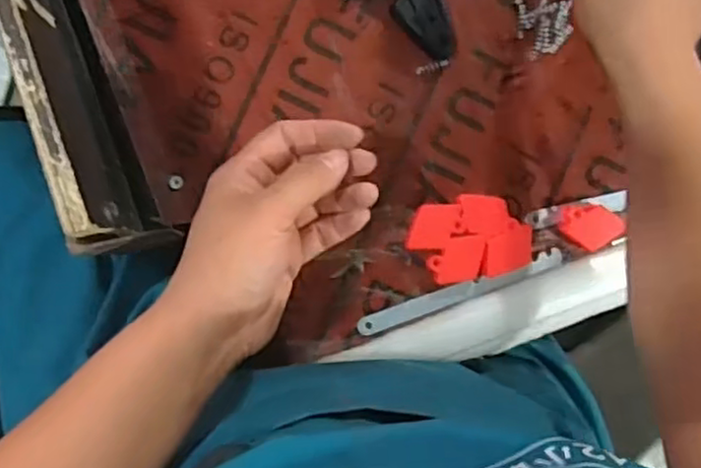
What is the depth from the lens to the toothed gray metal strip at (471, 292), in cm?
47.3
